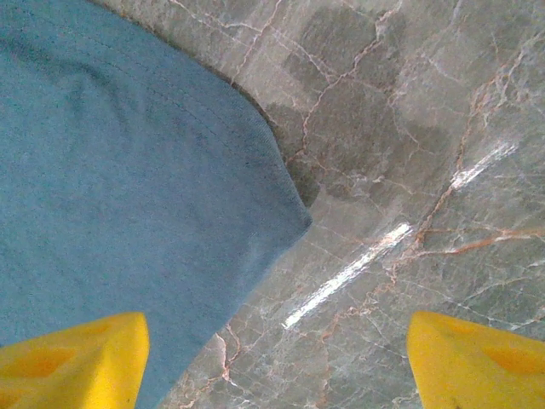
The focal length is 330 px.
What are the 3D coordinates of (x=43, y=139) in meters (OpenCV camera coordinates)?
(-0.103, -0.028, 0.146)

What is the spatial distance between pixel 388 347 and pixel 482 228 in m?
0.070

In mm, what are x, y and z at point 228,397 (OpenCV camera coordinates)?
(-28, 114, 193)

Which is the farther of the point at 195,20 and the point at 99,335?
the point at 195,20

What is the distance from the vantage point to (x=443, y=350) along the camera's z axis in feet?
0.247

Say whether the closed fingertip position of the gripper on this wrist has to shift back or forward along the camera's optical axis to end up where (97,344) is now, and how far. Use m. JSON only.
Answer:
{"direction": "back", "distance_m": 0.022}

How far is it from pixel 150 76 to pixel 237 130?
39mm

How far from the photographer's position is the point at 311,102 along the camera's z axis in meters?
0.117

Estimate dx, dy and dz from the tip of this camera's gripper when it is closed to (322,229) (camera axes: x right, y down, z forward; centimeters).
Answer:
(1.9, -2.4, 4.3)

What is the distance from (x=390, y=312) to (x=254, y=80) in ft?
0.368

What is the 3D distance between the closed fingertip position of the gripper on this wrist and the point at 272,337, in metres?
0.081

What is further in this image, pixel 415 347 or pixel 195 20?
pixel 195 20

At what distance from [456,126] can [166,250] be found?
13.0 cm

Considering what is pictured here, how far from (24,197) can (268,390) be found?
162 millimetres

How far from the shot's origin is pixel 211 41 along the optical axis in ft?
0.380

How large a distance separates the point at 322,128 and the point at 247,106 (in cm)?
2.8

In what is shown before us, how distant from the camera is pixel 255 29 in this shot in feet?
0.365

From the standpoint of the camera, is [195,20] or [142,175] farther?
[142,175]

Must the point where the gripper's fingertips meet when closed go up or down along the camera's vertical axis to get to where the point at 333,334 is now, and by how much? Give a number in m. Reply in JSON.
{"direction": "down", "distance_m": 0.028}

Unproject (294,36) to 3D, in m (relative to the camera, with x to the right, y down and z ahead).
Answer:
(0.006, -0.055, 0.110)

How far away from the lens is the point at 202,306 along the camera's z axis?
0.166 metres

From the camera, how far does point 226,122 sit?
0.408 feet

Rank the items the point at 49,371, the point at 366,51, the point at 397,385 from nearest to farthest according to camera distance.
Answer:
the point at 49,371 → the point at 366,51 → the point at 397,385

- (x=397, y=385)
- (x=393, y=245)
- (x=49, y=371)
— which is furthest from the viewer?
(x=397, y=385)

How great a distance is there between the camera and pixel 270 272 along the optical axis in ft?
0.493

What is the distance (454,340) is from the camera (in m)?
0.072

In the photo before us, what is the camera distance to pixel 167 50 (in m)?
0.119
